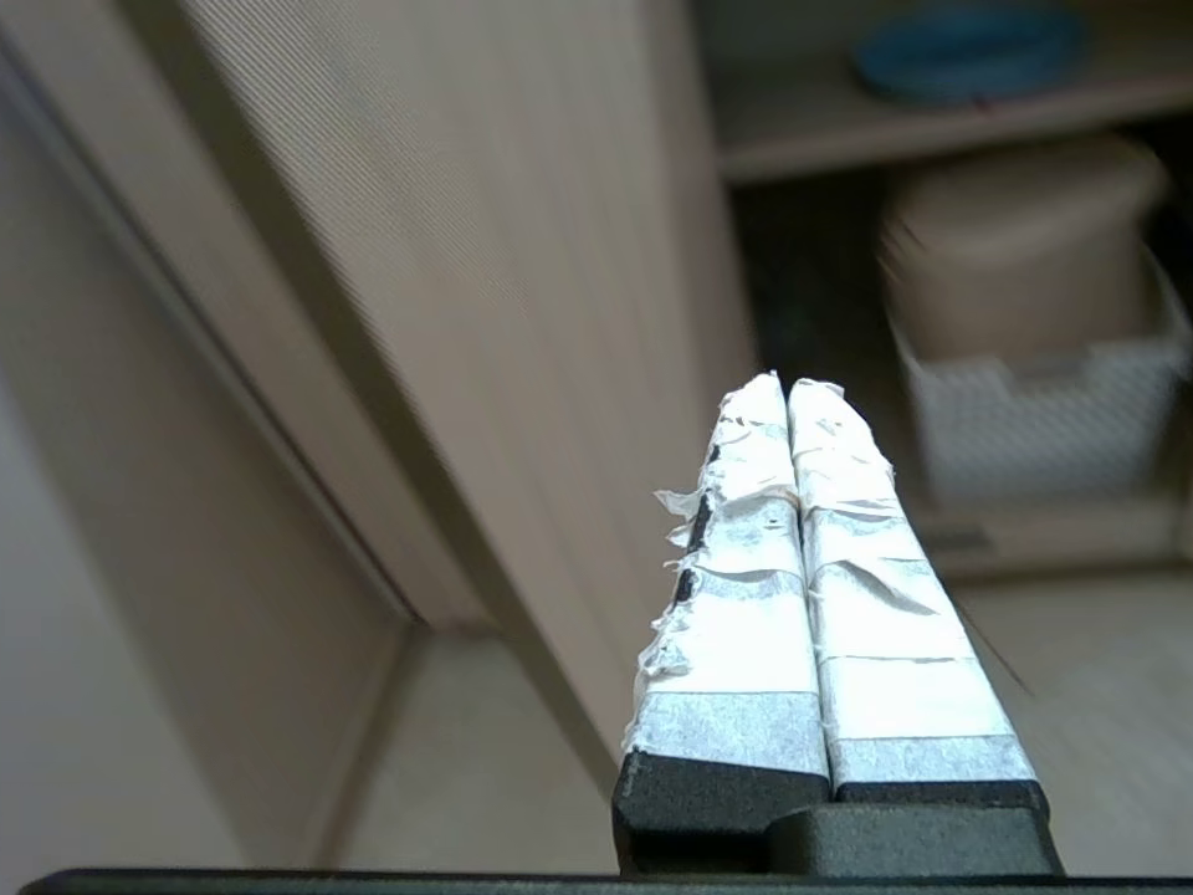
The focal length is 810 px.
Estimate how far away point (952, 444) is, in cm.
82.7
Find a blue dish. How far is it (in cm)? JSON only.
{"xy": [1018, 64], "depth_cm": 65.0}
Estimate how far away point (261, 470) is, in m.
0.76
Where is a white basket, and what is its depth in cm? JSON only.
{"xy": [1040, 426], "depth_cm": 80.3}
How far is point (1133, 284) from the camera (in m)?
0.75
